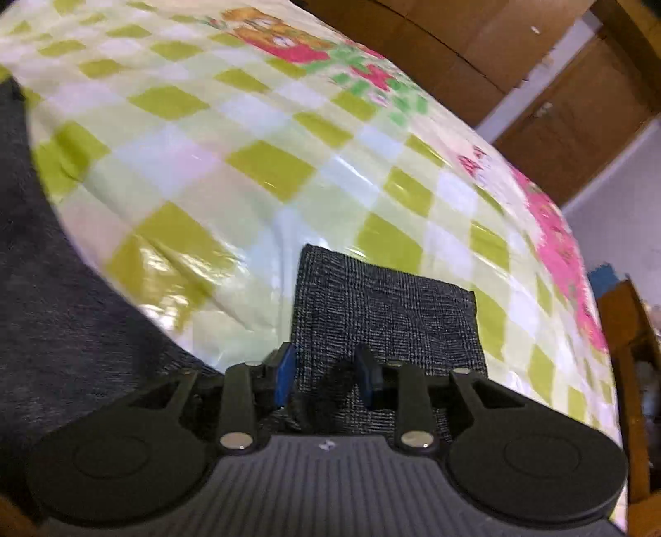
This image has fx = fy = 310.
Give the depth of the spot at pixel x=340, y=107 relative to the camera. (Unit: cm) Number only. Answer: 33.6
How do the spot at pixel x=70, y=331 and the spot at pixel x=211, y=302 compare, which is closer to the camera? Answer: spot at pixel x=70, y=331
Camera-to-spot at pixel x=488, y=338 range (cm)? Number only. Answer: 22.7
